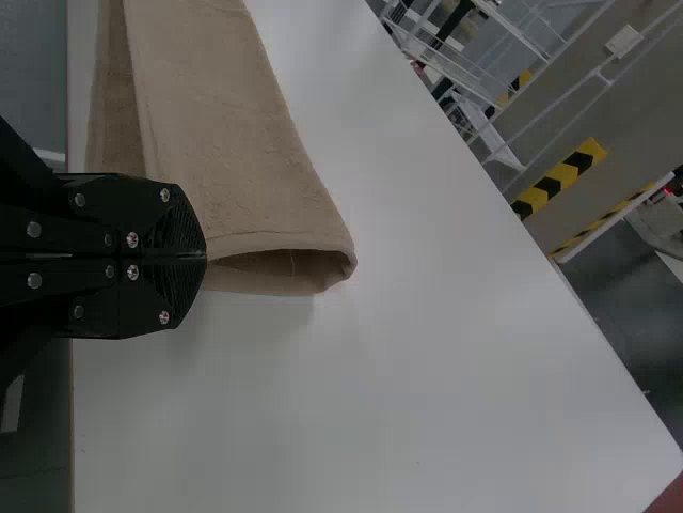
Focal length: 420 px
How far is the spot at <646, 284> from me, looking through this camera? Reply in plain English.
Estimated at 14.0 ft.
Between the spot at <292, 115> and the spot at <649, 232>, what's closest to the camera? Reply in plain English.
The spot at <292, 115> is nearer.
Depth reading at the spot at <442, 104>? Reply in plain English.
Looks like 8.1 ft.
